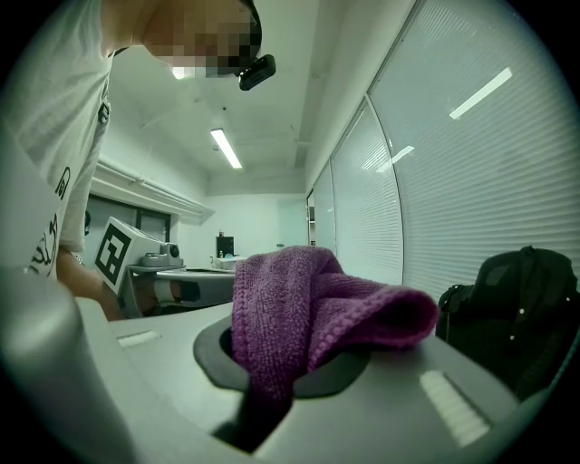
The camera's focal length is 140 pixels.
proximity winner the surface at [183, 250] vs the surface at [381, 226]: surface at [381, 226]
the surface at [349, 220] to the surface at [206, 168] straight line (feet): 13.9
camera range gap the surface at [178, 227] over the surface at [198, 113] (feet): 4.0
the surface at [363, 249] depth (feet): 3.8
